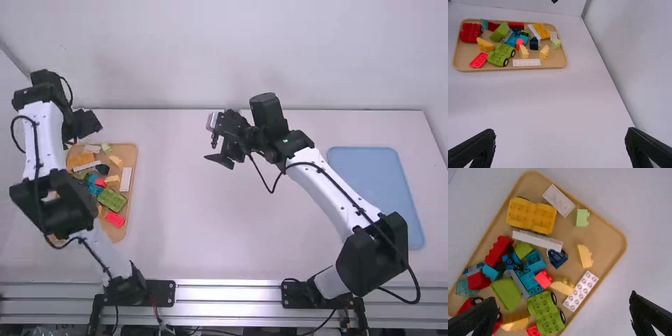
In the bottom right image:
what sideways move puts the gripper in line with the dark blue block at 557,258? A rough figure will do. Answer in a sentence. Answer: The off-center distance of the dark blue block at 557,258 from the gripper centerline is 1 cm left.
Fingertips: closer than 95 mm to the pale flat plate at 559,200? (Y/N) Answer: N
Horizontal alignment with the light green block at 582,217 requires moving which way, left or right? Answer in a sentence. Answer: The lateral correction needed for the light green block at 582,217 is to the right.
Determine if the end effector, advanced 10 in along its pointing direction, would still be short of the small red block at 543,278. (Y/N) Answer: N
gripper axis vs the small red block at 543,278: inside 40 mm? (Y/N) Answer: N
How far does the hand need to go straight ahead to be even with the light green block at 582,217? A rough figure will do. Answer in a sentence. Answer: Only counting the approach direction, the light green block at 582,217 is forward of the fingertip plane by 20 cm.
